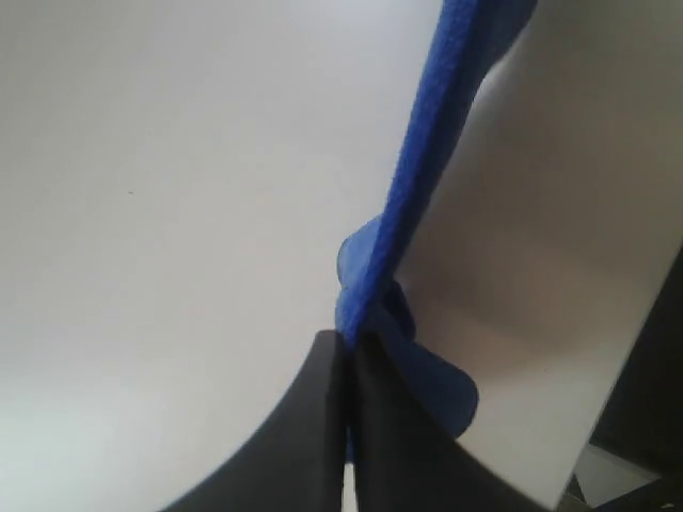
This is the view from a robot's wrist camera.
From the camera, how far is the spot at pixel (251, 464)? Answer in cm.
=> 7.0 centimeters
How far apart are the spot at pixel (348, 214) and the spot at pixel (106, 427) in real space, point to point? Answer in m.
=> 0.250 meters
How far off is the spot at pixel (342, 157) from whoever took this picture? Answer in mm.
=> 410 millimeters
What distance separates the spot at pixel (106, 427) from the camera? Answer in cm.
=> 41.1 centimeters
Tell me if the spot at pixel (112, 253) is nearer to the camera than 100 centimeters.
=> yes
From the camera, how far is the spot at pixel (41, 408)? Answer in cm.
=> 43.2 centimeters
